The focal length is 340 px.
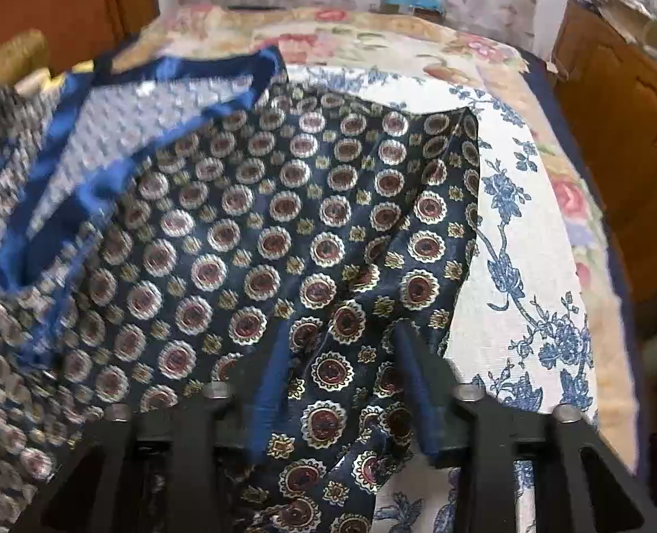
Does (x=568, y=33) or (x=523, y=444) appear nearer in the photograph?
(x=523, y=444)

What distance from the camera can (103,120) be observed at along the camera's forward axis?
0.674 ft

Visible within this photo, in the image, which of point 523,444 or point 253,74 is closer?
point 523,444

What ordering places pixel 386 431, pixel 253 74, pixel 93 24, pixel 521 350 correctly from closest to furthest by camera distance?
1. pixel 386 431
2. pixel 521 350
3. pixel 253 74
4. pixel 93 24

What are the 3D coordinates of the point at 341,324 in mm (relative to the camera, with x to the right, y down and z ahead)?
(5, 20, 118)

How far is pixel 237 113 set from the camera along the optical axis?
7.40 inches

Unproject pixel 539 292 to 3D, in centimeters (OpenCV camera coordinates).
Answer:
(10.2, 1.4, 14.2)

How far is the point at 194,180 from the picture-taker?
163mm

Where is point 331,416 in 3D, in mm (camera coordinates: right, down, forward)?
(1, 50, 104)

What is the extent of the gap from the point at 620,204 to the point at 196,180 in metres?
1.40

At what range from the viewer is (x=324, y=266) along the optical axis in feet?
0.46

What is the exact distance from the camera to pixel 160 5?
1507mm

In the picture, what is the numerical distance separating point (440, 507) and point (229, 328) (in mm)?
100

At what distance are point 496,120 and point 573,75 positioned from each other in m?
1.73

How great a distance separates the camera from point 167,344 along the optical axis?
0.397ft

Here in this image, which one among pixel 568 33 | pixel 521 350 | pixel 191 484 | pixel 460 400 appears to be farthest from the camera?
pixel 568 33

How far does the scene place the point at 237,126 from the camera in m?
0.18

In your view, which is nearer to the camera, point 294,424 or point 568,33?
point 294,424

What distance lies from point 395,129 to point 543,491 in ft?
0.60

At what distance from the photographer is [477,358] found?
0.13 metres

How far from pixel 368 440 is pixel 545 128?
0.88 meters

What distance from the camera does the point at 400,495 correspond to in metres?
0.09

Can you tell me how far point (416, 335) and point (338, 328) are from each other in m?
0.03
